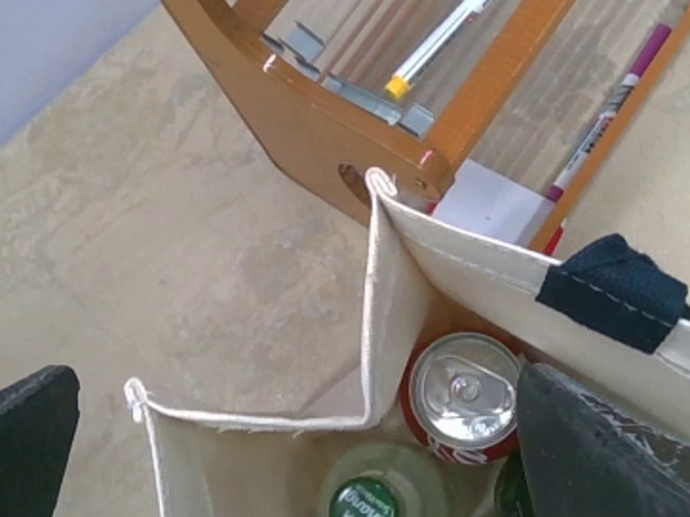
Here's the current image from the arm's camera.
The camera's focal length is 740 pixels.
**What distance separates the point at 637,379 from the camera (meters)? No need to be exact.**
0.25 meters

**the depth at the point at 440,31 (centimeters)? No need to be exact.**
34 centimeters

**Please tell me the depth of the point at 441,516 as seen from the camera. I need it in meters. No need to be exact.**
0.32 meters

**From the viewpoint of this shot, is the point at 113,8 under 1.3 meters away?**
yes

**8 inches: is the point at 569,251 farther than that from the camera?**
yes

